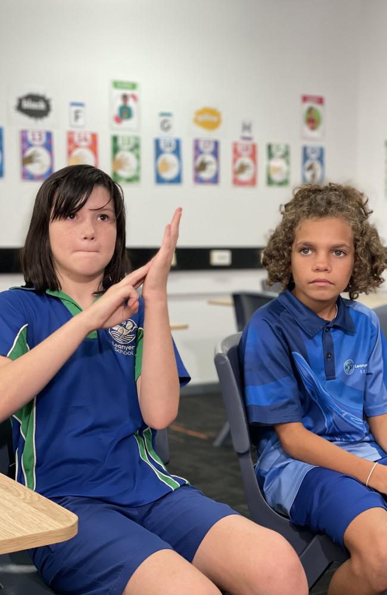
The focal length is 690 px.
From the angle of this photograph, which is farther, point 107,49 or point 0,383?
point 107,49

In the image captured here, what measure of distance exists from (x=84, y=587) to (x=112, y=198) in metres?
0.73

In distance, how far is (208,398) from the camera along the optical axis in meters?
4.93

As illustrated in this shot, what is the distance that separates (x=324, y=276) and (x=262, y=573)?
0.75m

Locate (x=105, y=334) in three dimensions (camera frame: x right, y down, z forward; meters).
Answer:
(-0.17, 0.07, 1.36)

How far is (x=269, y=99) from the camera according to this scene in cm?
508

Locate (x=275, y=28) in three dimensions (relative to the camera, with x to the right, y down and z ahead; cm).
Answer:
(59, -195, 502)

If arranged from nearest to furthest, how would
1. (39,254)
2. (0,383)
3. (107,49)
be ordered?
(0,383), (39,254), (107,49)

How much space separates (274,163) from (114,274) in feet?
12.7

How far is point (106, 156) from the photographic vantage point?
457 cm

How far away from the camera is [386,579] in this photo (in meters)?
1.26

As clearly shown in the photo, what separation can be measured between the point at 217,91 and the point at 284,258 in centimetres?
345

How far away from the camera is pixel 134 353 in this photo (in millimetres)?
1388

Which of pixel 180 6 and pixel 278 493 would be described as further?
pixel 180 6

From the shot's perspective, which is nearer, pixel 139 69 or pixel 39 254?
pixel 39 254

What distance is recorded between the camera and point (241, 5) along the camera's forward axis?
489 cm

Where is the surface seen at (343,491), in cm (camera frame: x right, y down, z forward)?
(30, 38, 136)

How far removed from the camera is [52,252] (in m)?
1.38

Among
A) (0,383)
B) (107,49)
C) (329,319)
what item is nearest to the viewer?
(0,383)

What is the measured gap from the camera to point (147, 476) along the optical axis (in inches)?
50.4

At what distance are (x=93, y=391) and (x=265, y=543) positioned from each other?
0.41 m

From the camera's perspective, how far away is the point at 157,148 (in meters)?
4.73

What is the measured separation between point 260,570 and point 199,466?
2249mm
